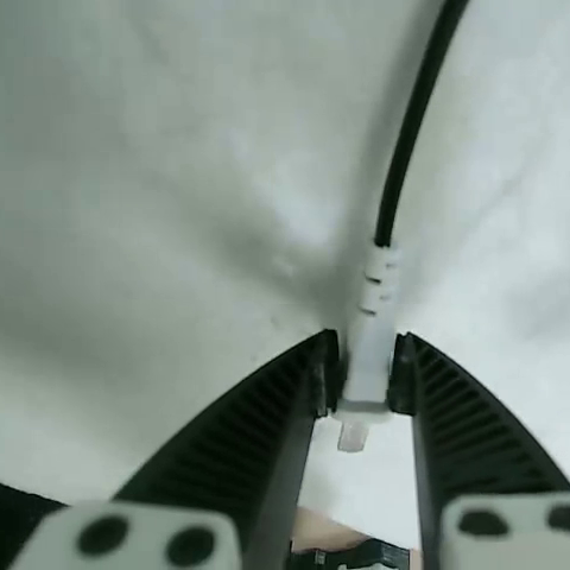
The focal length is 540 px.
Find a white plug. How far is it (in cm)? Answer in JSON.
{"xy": [361, 406], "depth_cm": 12.2}
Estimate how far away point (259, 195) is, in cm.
10.9
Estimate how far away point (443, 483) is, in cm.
8.6
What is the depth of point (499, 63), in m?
0.09
